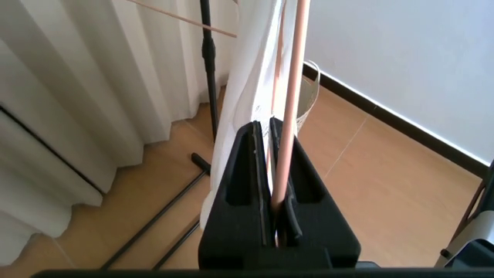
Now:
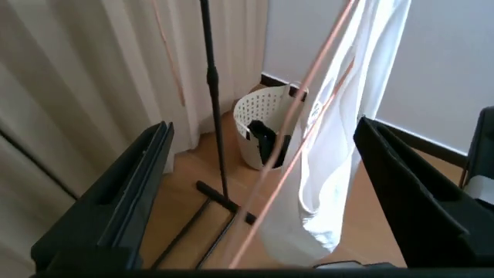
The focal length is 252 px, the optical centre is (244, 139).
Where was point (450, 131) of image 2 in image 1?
[465, 133]
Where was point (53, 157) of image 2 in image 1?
[36, 116]
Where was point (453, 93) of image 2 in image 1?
[478, 93]
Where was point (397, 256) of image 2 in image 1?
[382, 254]
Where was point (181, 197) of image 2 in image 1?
[174, 167]
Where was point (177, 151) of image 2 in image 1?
[175, 119]
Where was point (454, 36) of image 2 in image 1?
out of view
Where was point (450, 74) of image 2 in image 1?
[480, 71]
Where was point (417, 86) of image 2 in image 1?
[439, 81]
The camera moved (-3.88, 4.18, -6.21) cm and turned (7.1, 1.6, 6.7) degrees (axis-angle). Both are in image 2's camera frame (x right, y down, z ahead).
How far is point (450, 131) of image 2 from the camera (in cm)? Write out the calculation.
In image 1: (465, 133)
Lens distortion: small
Corrected for the turn = (465, 133) rotated by (-7.1, -1.6, -6.7) degrees = (452, 139)
Shift in y = 139 − 131 = 8 px, too small to triangulate
Depth by eye ≈ 138.2 cm
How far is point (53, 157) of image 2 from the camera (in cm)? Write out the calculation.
In image 1: (36, 116)
Lens distortion: small
Corrected for the turn = (36, 116) rotated by (-7.1, -1.6, -6.7) degrees = (24, 173)
Shift in x = 24 − 53 = -29 px
Pixels from centre = 24 − 244 = -220 px
Depth = (focal length × move right − pixels from centre × move ahead) ÷ shift = (252 × (-3.88) − (-220) × (-6.21)) ÷ (-29) = (-977.76 − 1366.2) ÷ (-29) = -2343.96 ÷ (-29) = 80.8 cm
